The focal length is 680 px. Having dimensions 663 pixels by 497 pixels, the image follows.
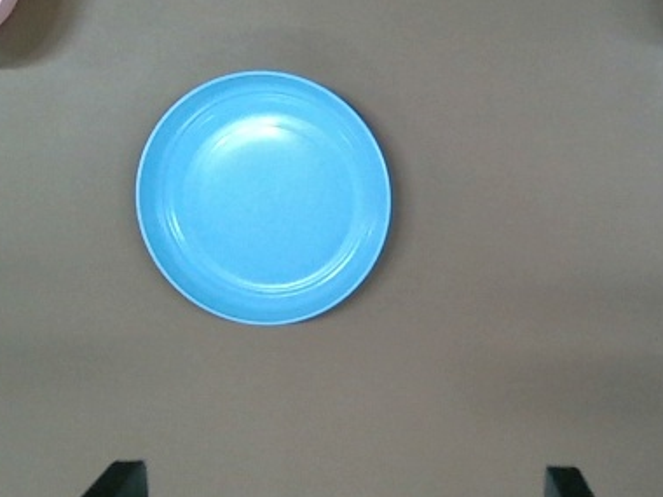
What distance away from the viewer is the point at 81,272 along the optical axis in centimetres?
57.8

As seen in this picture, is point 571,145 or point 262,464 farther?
point 262,464

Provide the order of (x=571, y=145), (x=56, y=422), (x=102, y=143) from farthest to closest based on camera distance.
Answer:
(x=56, y=422)
(x=102, y=143)
(x=571, y=145)

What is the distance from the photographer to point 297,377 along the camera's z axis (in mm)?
574

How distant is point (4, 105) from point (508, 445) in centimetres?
49.9

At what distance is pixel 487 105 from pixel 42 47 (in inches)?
13.96

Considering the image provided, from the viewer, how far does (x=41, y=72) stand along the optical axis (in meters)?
0.555

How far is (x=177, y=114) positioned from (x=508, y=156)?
10.27 inches

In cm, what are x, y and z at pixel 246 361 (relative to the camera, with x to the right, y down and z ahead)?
(-6.9, 9.5, 57.6)

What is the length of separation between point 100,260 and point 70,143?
0.319 ft

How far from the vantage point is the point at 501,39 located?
1.687 feet

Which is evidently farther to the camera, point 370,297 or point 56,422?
point 56,422

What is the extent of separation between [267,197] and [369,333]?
13.9cm

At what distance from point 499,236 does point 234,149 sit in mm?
223

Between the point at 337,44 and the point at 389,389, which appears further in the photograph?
the point at 389,389

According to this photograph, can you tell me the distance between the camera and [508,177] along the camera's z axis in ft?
1.739

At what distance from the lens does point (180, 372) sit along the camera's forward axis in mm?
583

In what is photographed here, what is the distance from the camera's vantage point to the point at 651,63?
1.656 feet

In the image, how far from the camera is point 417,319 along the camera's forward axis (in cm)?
55.6

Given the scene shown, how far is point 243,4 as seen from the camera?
53.1 centimetres

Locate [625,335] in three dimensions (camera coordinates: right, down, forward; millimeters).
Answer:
(244, 73, 540)

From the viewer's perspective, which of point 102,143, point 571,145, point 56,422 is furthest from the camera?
point 56,422

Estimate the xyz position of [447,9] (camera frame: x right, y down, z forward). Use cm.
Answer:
(9.0, -18.6, 51.5)
